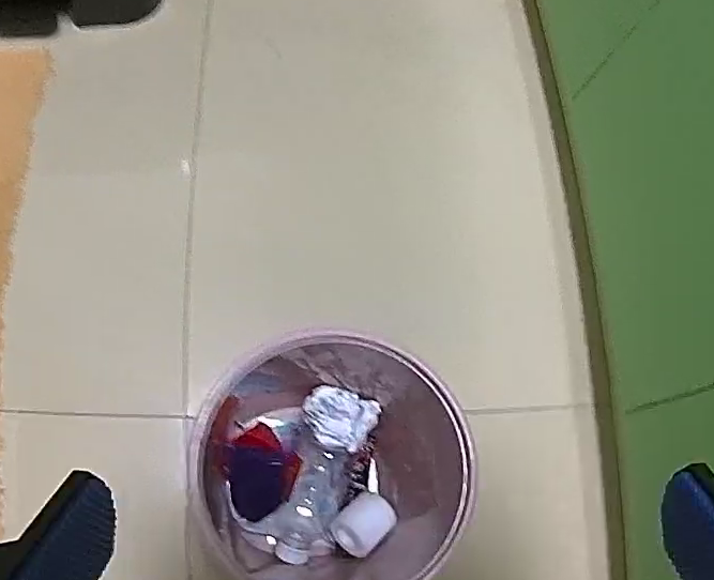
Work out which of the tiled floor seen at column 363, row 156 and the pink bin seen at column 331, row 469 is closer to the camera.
The pink bin.
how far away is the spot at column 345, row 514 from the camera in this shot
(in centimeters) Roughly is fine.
58 cm.
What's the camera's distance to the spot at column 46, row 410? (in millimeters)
615 mm.
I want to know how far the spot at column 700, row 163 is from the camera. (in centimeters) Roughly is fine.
55 cm.
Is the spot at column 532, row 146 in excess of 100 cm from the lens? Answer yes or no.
No.
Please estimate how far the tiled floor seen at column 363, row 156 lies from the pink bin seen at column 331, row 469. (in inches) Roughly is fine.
15 in.
